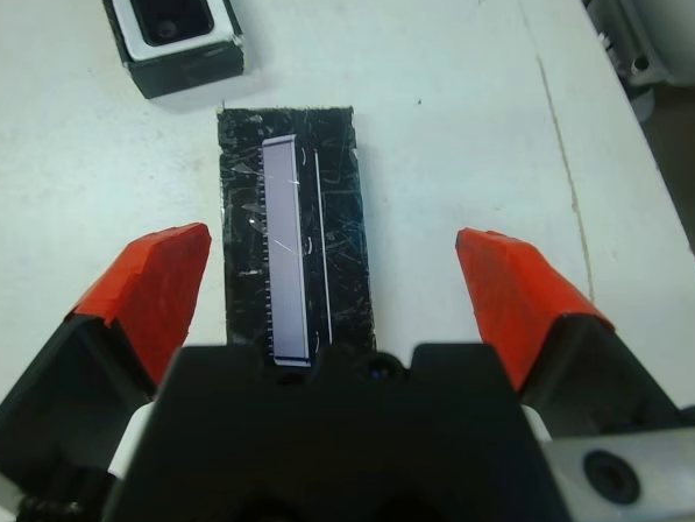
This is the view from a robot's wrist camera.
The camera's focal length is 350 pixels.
[request] Is the distance from the camera to the lid at (289, 245) greater than the distance to the surface at (564, 266)?
1) No 2) Yes
[reply] 1) No
[request] how far away is the surface at (20, 262) from the camera in this shot
1) 14.1 centimeters 2) 6.8 centimeters
[reply] 1) 14.1 centimeters
[request] What's the depth of the surface at (325, 323) in this frame?
1) 24.0 centimeters 2) 12.6 centimeters
[reply] 2) 12.6 centimeters
[request] Let me know the depth of the surface at (333, 140).
1) 14.0 centimeters 2) 39.7 centimeters 3) 19.8 centimeters 4) 28.0 centimeters
[reply] 1) 14.0 centimeters
[request] Let me know the depth of the surface at (583, 262).
1) 33.2 centimeters 2) 60.8 centimeters 3) 18.2 centimeters 4) 9.9 centimeters
[reply] 3) 18.2 centimeters
[request] I need to know if the surface at (387, 50) is closer than 13 centimeters to the camera.
1) Yes 2) No
[reply] 2) No
